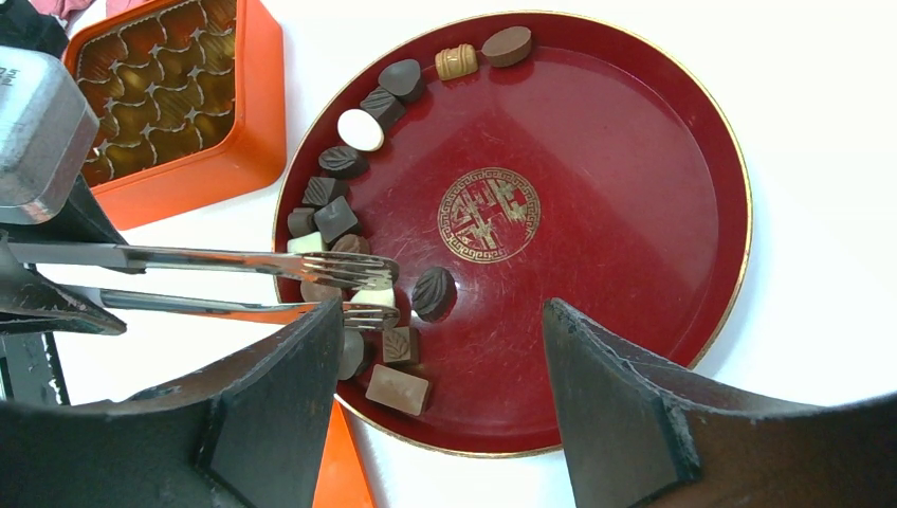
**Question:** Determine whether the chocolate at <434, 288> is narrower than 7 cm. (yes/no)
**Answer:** yes

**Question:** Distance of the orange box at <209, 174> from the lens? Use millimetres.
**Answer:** 343 mm

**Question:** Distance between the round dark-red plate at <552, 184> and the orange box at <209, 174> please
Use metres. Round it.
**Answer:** 0.25 m

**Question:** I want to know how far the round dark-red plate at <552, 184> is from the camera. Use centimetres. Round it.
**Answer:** 30 cm

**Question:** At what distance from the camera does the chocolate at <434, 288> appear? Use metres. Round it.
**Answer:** 0.29 m

